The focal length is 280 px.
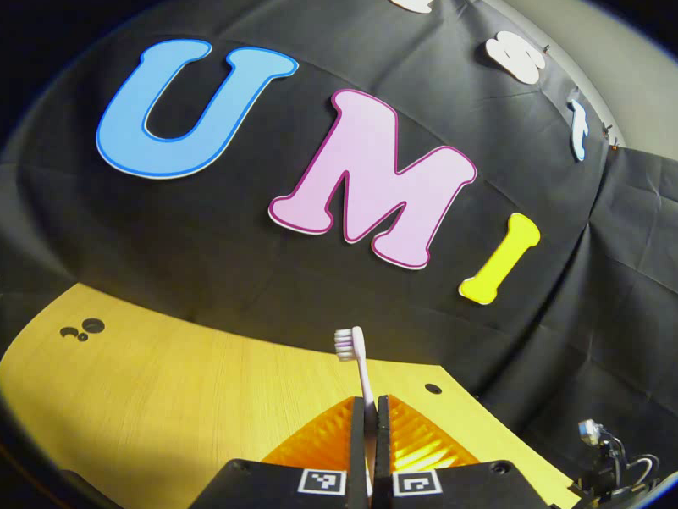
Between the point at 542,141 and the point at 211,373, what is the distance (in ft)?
3.269

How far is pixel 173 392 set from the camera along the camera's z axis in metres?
0.330

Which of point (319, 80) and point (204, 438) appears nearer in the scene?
point (204, 438)

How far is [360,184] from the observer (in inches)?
18.24

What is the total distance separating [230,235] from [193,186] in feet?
0.395

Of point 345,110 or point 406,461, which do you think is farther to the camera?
point 345,110

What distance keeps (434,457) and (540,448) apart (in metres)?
1.137

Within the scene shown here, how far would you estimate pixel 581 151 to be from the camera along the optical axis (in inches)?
22.48

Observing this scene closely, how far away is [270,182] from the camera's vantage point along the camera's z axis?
16.94 inches

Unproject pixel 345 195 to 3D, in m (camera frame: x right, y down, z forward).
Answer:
(0.010, -0.119, 0.467)

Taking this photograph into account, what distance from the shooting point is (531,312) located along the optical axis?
0.741 meters

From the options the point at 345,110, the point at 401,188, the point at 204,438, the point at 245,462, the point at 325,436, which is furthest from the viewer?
the point at 401,188

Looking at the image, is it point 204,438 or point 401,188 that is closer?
point 204,438

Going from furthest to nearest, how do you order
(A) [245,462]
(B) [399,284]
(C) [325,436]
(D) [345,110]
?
(B) [399,284]
(D) [345,110]
(C) [325,436]
(A) [245,462]

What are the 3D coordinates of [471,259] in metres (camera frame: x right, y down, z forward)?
(0.315, 0.008, 0.591)

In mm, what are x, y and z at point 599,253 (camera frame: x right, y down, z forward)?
(904, -40, 624)

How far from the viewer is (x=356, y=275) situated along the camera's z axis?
1.787ft

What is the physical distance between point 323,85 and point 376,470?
51.5 cm

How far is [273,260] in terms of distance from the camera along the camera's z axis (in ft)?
1.625

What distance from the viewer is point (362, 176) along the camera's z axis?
459 millimetres

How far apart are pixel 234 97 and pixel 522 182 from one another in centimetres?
66.3

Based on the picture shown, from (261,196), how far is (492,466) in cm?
46.7

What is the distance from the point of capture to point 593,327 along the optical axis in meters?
0.582
